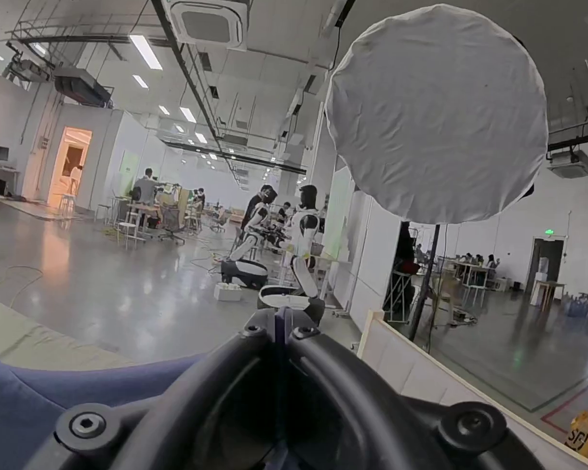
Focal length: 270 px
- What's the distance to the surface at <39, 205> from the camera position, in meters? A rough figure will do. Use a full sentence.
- In camera coordinates, the surface at <39, 205> has a depth of 4.87 meters.
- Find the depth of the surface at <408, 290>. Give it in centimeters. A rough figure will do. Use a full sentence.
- The z-distance from the camera to the surface at <408, 290> is 375 centimeters.
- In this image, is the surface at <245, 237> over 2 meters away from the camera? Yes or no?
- Yes
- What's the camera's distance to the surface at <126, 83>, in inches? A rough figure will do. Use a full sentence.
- From where the picture was taken, the surface at <126, 83> is about 232 inches away.
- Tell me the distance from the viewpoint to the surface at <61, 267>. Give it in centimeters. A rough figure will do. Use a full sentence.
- In this image, the depth of the surface at <61, 267> is roughly 261 centimeters.
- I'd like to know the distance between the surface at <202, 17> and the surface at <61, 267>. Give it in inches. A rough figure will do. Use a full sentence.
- In the real scene, the surface at <202, 17> and the surface at <61, 267> are separated by 139 inches, point to point.
